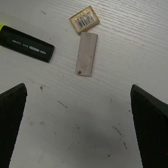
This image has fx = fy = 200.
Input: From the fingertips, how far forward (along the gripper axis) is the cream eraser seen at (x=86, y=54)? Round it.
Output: The cream eraser seen at (x=86, y=54) is 9 centimetres ahead.
